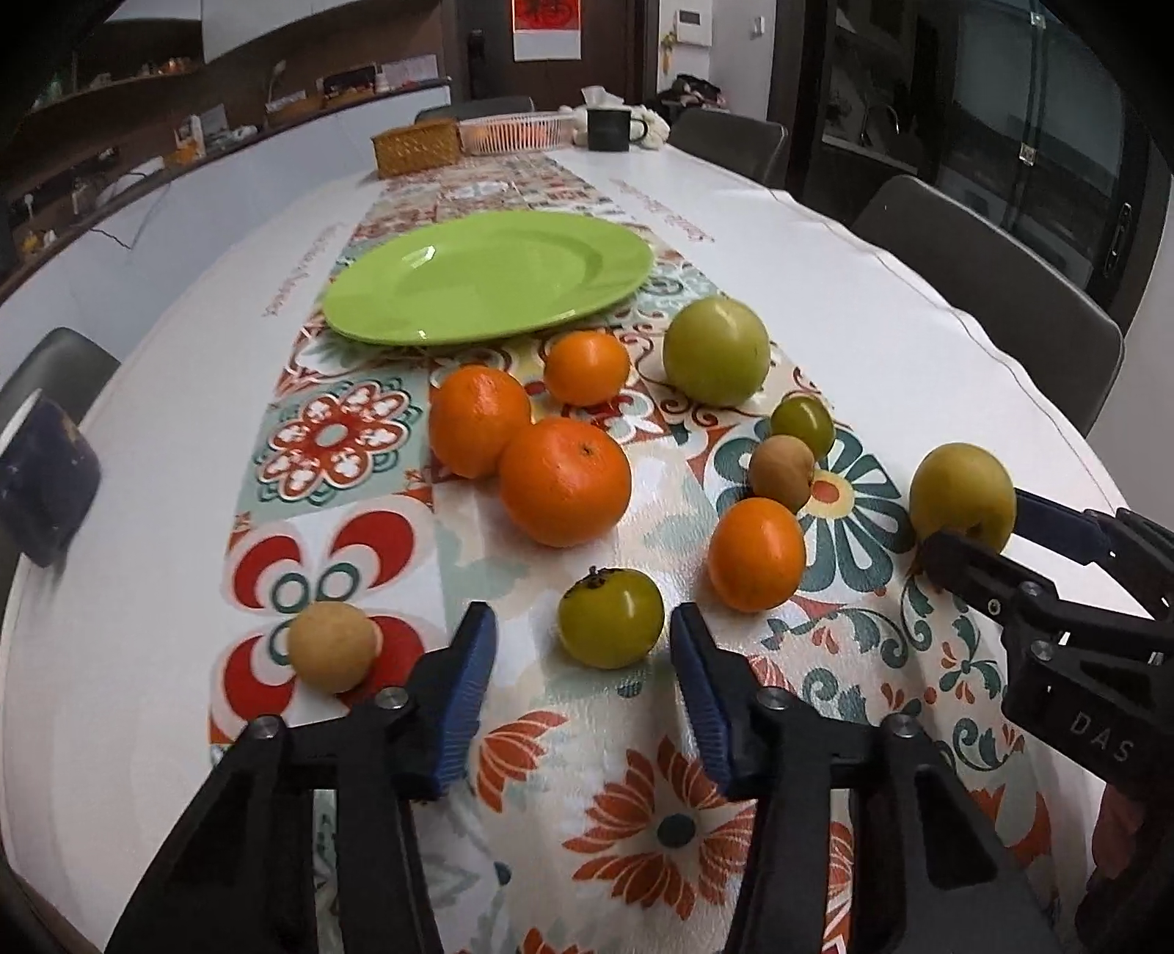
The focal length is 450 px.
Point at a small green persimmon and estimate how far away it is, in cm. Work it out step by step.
Location: (611, 618)
Endpoints: (557, 617), (665, 620)
Apparent size = sqrt((665 - 557)^2 + (620 - 617)^2) = 108 px
Real size ≈ 2.9 cm
Depth = focal length * real size / apparent size = 450 * 2.9 / 108 = 12.1 cm
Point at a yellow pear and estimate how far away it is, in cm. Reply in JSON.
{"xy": [963, 496], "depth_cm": 11.7}
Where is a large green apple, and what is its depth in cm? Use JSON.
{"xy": [716, 351], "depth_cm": 17.0}
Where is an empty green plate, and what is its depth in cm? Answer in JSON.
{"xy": [489, 276], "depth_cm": 27.2}
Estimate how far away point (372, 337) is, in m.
0.199
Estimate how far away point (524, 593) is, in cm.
14.0
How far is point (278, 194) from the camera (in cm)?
121.4
